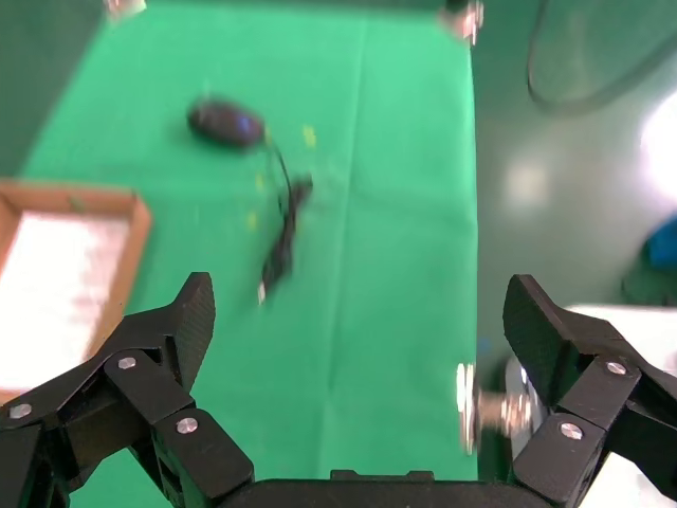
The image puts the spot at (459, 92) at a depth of 0.65 metres.
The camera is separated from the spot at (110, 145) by 0.60 metres.
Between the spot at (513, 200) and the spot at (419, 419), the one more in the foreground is the spot at (419, 419).
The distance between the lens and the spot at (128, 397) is 0.09 metres.
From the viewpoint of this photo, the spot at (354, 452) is 0.43 metres away.
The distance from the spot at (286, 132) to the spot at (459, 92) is 0.25 metres.
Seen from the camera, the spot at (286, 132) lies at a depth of 0.62 metres.
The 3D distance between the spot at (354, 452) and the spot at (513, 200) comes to 0.40 metres.
